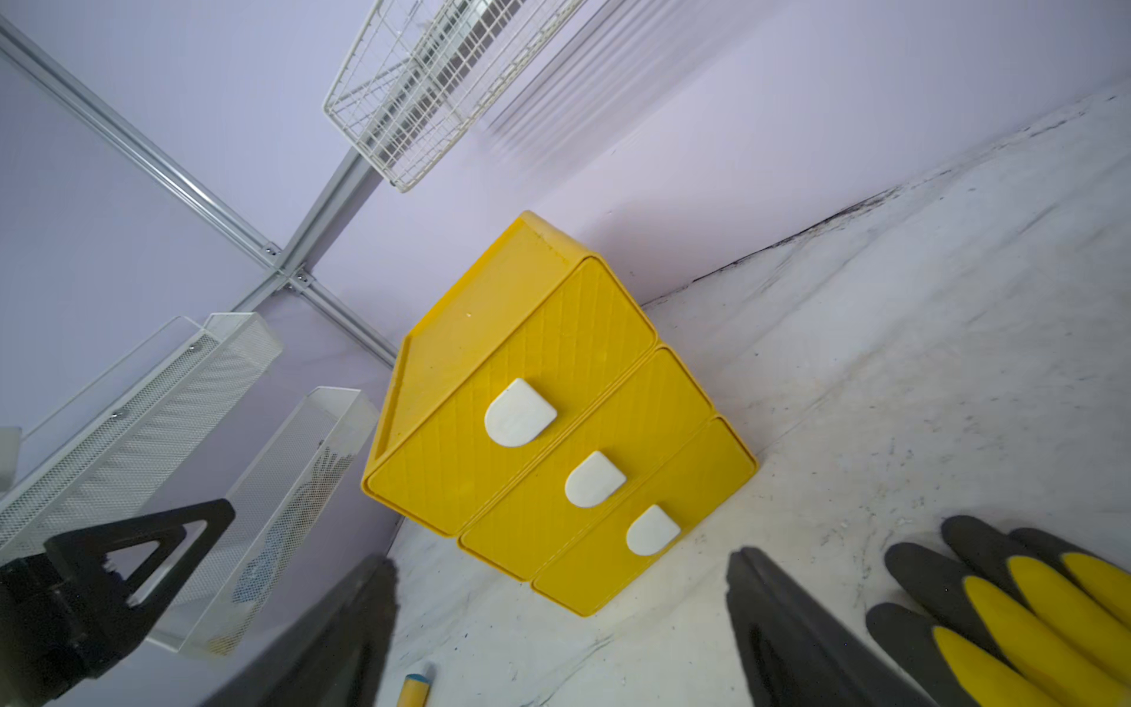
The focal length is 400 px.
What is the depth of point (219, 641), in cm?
44.6
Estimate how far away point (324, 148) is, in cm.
54.1
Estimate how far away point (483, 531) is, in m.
0.267
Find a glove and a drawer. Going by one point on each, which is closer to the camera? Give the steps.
Glove: at (1022, 637), depth ≈ 16.7 cm
Drawer: at (713, 465), depth ≈ 29.6 cm
Compare the depths: 16.7 < 29.6
Closer to the camera: glove
